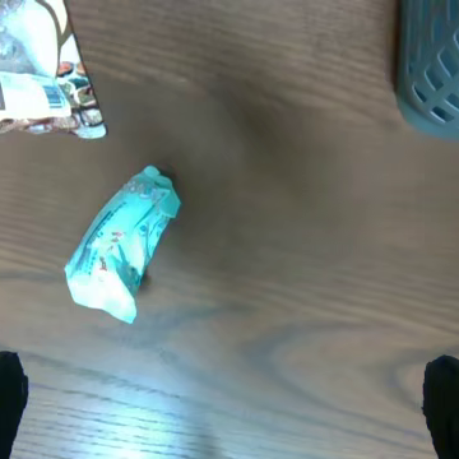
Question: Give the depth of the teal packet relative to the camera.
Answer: ~29.0 centimetres

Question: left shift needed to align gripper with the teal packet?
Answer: yes

